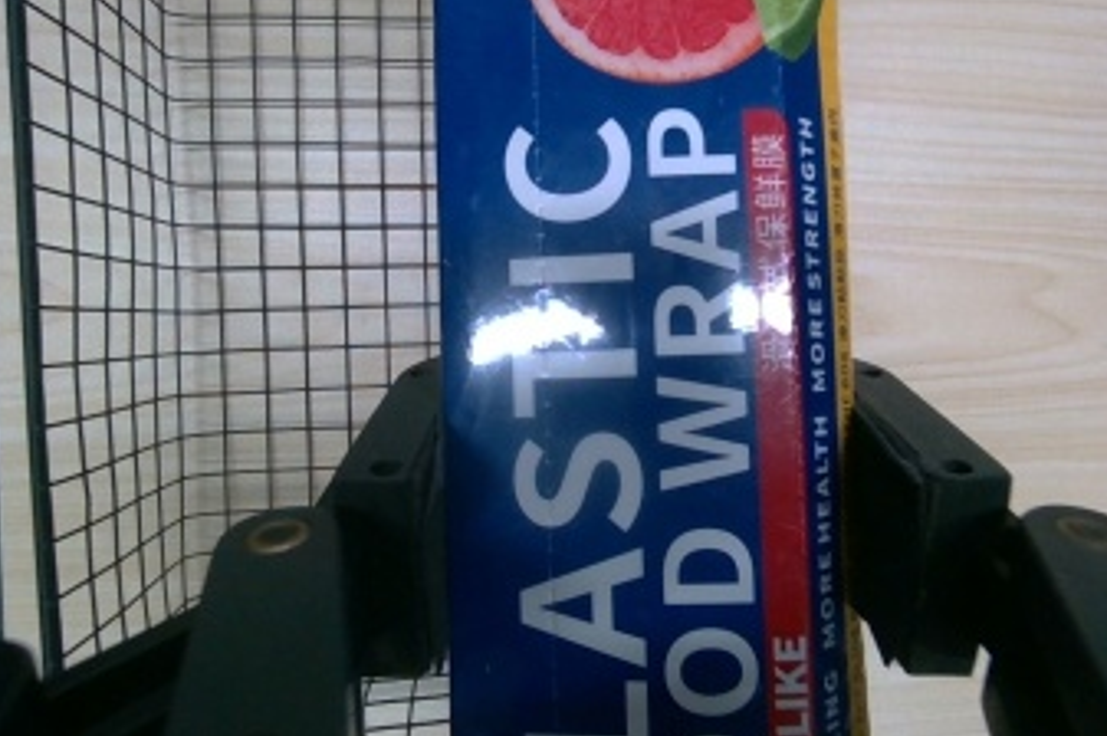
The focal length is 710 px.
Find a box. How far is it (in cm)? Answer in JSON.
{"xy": [642, 139], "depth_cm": 7.4}
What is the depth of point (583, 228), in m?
0.07
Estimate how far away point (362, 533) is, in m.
0.07
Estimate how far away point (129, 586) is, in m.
0.22
